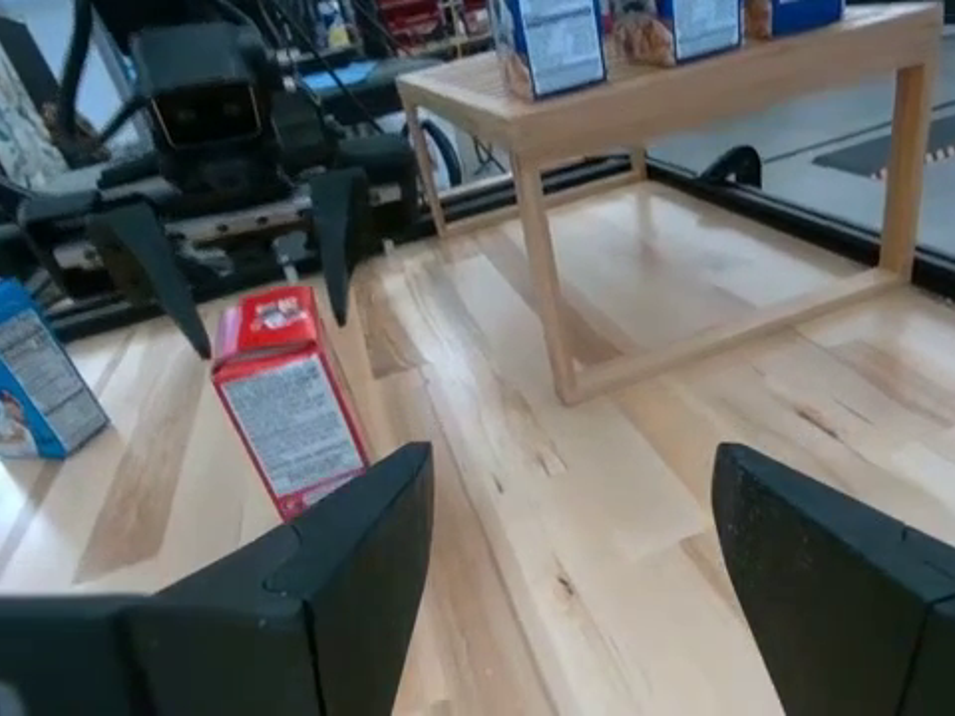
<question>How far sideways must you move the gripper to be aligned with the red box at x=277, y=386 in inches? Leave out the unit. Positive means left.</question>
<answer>4.2</answer>
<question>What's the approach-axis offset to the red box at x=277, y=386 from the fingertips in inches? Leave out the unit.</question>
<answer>5.5</answer>
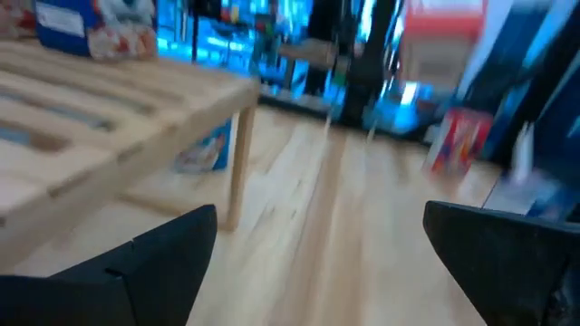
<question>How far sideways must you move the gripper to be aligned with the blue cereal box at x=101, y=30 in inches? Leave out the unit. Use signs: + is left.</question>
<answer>5.6</answer>
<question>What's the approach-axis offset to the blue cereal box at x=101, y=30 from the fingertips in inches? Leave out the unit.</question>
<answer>4.8</answer>
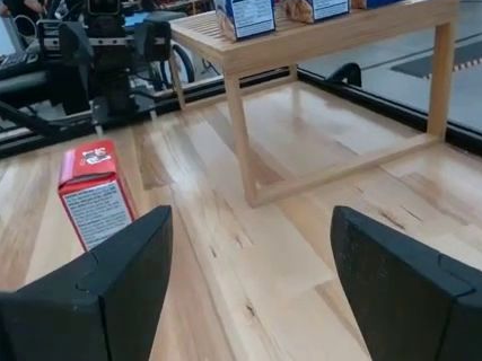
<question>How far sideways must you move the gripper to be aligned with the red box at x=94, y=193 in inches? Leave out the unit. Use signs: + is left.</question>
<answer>4.0</answer>
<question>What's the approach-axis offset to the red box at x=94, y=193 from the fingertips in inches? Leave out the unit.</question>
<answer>5.6</answer>
